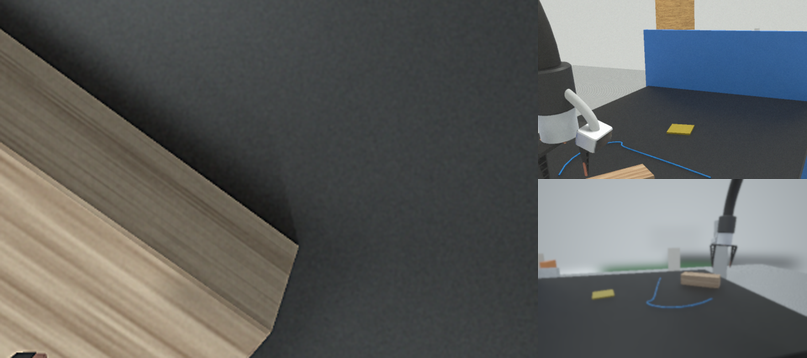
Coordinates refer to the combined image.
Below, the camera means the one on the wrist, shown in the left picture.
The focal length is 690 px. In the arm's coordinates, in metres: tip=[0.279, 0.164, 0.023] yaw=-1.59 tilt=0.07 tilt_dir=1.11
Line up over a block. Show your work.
Block: pixel (74, 236)
Where the gripper would land: (338, 198)
Gap right in the image ≈ -0.048 m
Gap up in the image ≈ 0.008 m (measured in the arm's xy plane; from this camera angle, the point appears below the landing spot)
Image right, in the arm's axes = (cos(yaw), sin(yaw)) = (cos(-1.59), sin(-1.59)) = (-0.019, -1.000)
Image up, in the arm's axes = (-sin(yaw), cos(yaw)) = (1.000, -0.019)
Move = gap right · image right + gap up · image up = -0.048 · (-0.019, -1.000) + 0.008 · (1.000, -0.019) = (0.009, 0.048) m
New position = tip + move = (0.279, 0.164) + (0.009, 0.048) = (0.288, 0.212) m
Distance to move = √(0.009² + 0.048²) = 0.049 m
Lined up to begin with (within 0.02 m)? 0.049 ≥ 0.02, so no
